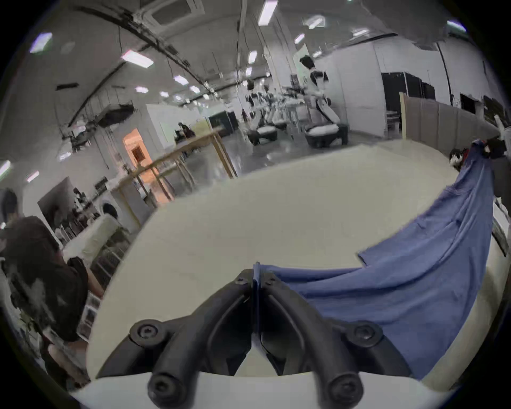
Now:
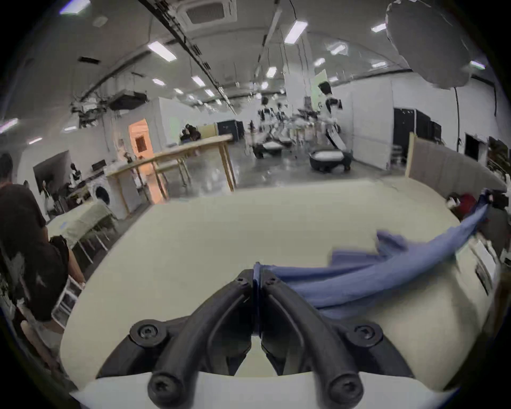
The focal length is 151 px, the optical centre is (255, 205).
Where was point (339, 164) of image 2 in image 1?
[336, 138]
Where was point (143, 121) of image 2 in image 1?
[135, 131]
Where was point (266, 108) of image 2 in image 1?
[254, 93]
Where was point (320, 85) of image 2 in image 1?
[301, 60]
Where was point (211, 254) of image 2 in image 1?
[216, 243]
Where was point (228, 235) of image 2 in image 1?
[230, 222]
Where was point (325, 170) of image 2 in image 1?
[322, 145]
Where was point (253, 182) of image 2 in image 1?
[253, 169]
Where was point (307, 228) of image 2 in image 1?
[306, 203]
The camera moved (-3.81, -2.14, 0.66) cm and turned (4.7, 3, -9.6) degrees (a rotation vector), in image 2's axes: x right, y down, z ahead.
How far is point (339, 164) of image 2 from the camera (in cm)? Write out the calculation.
Same point in image 1: (336, 138)
Lens distortion: too large to triangulate
Depth ~ 213.4 cm
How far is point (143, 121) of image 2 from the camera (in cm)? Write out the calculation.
Same point in image 1: (135, 131)
Lens distortion: too large to triangulate
Depth ~ 478.7 cm
